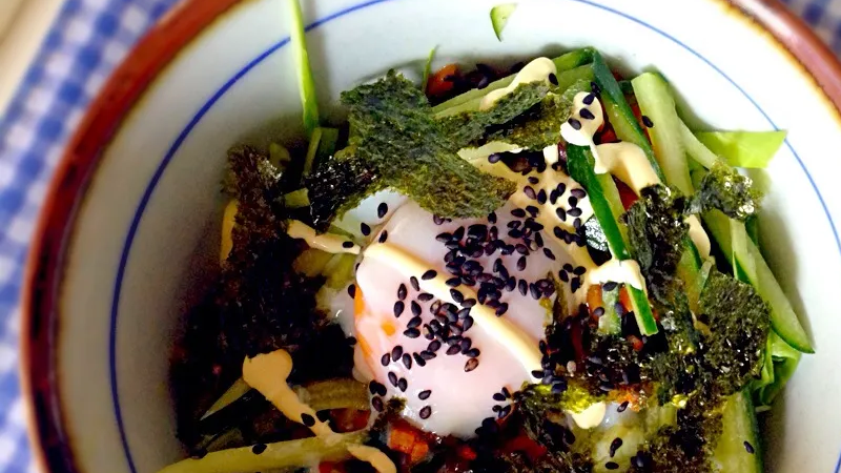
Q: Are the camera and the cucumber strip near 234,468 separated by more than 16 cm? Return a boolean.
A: true
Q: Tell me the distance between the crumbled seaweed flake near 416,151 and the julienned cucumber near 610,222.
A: around 3.9 cm
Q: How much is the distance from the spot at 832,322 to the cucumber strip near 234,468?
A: around 11.5 cm
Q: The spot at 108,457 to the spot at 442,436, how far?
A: around 6.6 cm
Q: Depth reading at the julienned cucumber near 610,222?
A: around 21.8 cm
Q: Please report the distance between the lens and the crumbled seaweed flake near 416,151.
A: around 21.5 cm
